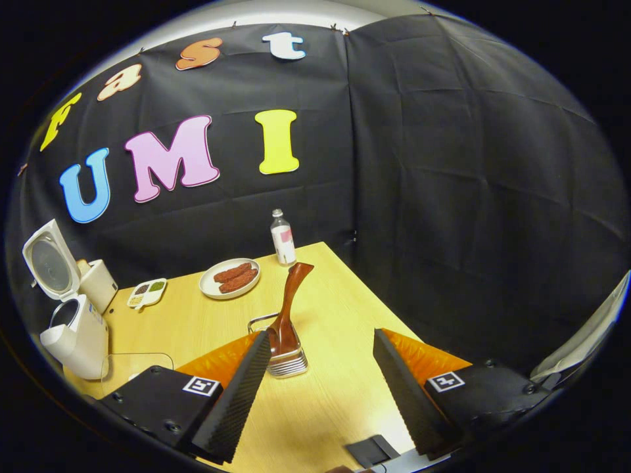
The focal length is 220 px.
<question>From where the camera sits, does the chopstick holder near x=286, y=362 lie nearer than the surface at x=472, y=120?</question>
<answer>Yes</answer>
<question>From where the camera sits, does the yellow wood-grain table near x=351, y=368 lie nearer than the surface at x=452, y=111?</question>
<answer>Yes</answer>
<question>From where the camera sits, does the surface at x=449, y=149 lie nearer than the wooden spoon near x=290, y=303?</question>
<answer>No</answer>
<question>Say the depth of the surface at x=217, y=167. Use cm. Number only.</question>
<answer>68.0</answer>
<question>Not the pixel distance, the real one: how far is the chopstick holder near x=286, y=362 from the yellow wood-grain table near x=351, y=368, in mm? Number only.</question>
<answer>116</answer>
